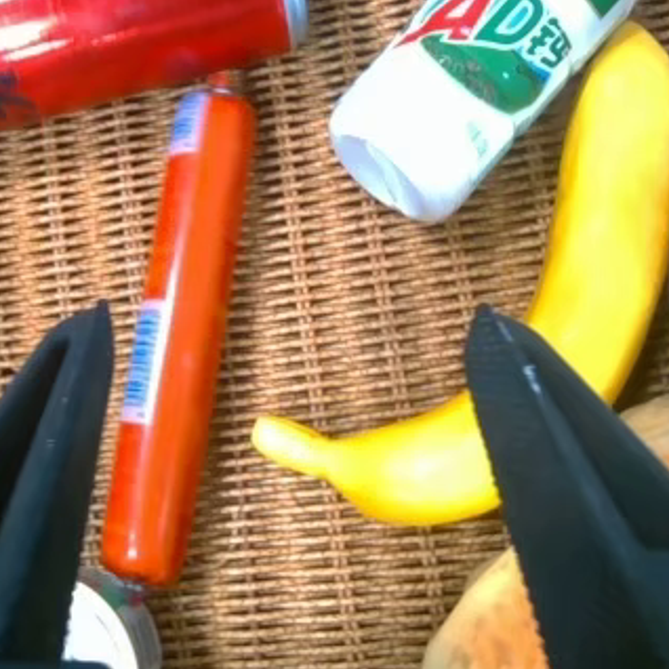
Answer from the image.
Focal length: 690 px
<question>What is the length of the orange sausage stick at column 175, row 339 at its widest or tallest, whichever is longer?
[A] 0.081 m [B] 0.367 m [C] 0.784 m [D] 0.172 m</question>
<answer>D</answer>
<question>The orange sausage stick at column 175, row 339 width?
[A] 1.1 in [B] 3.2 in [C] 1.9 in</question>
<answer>A</answer>
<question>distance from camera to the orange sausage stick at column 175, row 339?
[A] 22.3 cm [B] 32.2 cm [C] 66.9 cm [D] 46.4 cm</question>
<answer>A</answer>
